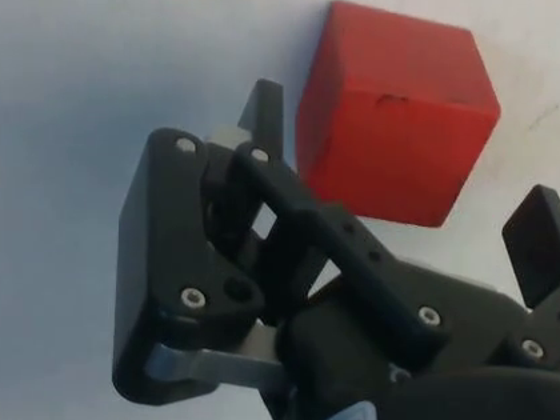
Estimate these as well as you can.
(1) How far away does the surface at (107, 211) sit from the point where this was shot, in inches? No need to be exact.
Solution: 13 in
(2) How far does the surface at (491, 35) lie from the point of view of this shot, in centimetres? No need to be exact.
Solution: 28 cm
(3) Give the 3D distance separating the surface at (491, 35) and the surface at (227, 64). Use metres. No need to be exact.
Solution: 0.09 m
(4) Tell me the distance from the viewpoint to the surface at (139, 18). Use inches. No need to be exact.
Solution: 11 in
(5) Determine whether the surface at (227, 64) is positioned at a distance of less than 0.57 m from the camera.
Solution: yes
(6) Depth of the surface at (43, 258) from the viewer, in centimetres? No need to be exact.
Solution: 35 cm
